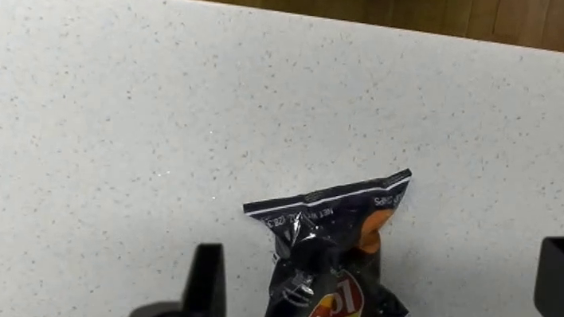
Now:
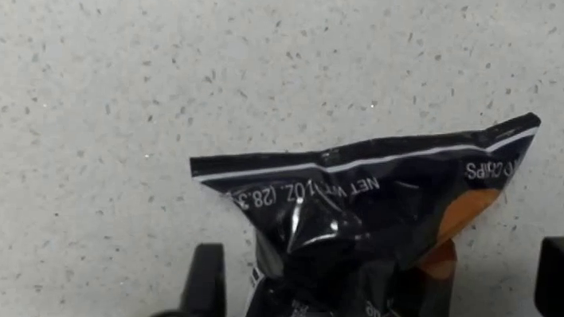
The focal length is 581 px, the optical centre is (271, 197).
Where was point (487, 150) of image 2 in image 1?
[386, 189]
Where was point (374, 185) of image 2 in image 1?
[331, 211]
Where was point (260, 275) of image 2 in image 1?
[277, 257]
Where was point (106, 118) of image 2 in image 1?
[191, 179]
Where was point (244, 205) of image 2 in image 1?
[270, 225]
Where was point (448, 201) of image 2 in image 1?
[366, 217]
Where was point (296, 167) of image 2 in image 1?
[293, 205]
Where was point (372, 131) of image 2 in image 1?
[332, 177]
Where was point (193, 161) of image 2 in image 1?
[244, 205]
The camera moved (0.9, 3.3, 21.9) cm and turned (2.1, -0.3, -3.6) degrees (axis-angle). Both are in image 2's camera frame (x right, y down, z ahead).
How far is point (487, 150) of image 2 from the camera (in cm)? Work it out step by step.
Same point in image 1: (386, 189)
Lens distortion: small
With the camera's turn undone = (386, 189) rotated by (-2.1, 0.3, 3.6) degrees = (389, 218)
Shift in x = 389 - 487 = -98 px
Pixels from centre = 389 - 271 = 118 px
Depth = (focal length × move right - pixels from centre × move ahead) / shift = (581 × 0.9 - 118 × 21.9) / (-98) = (522.9 - 2584.2) / (-98) = -2061.3 / (-98) = 21.0 cm
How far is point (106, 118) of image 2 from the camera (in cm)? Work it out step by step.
Same point in image 1: (191, 179)
Lens distortion: small
With the camera's turn undone = (191, 179) rotated by (-2.1, 0.3, 3.6) degrees = (195, 195)
Shift in x = 195 - 106 = 89 px
Pixels from centre = 195 - 271 = -76 px
Depth = (focal length × move right - pixels from centre × move ahead) / shift = (581 × 0.9 - (-76) × 21.9) / 89 = (522.9 - (-1664.4)) / 89 = 2187.3 / 89 = 24.6 cm
